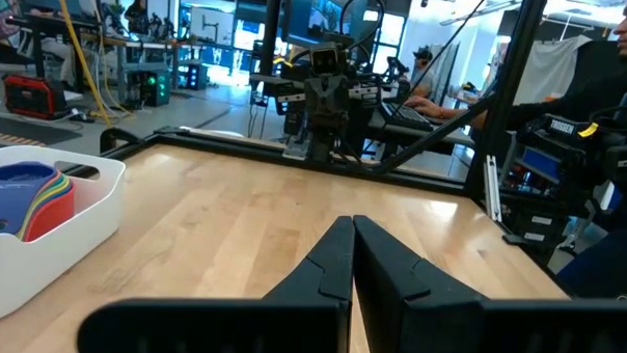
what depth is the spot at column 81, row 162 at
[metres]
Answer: About 0.416 metres.
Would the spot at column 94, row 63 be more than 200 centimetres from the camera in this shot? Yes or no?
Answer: Yes.
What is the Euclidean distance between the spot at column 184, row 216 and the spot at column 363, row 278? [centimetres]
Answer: About 43.4 centimetres.
